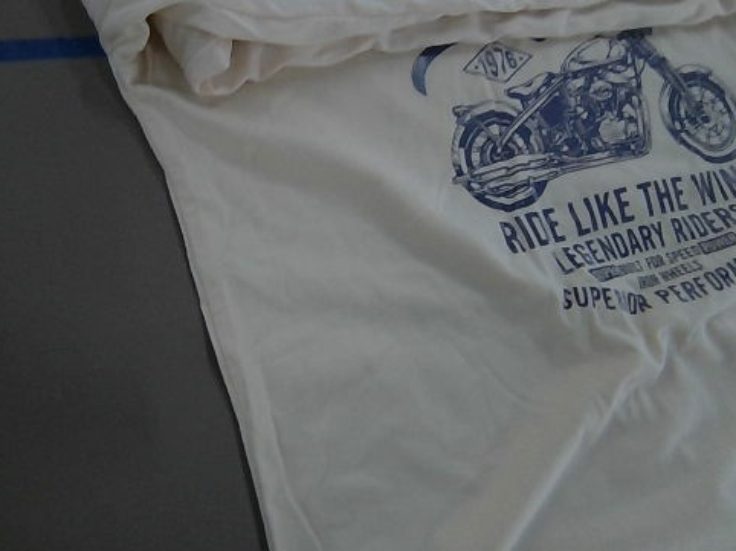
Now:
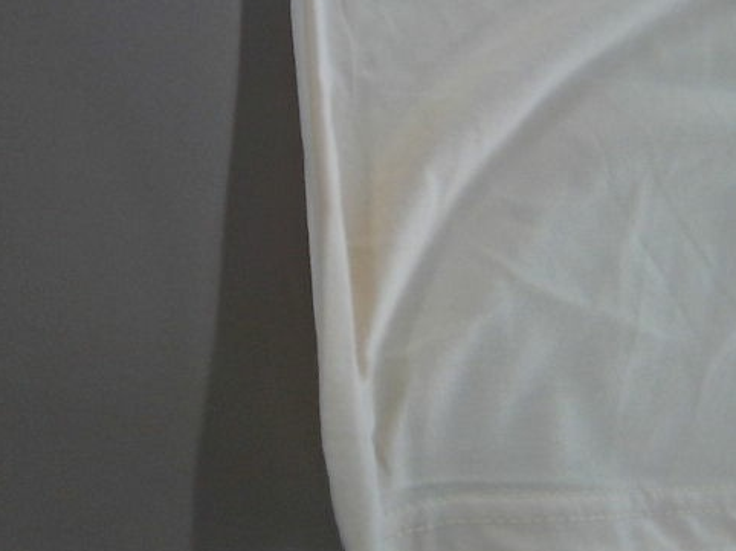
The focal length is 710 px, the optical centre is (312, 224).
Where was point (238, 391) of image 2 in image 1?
out of view
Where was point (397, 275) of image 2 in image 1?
out of view
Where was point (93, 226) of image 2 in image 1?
out of view
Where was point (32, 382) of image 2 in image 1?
out of view
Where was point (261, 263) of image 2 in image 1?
out of view
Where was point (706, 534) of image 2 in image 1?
out of view
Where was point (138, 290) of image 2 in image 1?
out of view
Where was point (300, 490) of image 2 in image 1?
out of view
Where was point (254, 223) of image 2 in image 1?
out of view
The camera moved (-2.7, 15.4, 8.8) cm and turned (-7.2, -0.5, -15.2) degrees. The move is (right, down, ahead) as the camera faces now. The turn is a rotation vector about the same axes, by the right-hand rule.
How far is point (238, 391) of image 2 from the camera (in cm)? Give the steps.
In image 1: out of view, so can't triangulate
Depth ~ 18.0 cm
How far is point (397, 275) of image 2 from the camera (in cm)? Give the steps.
In image 1: out of view, so can't triangulate
Depth ~ 19.2 cm
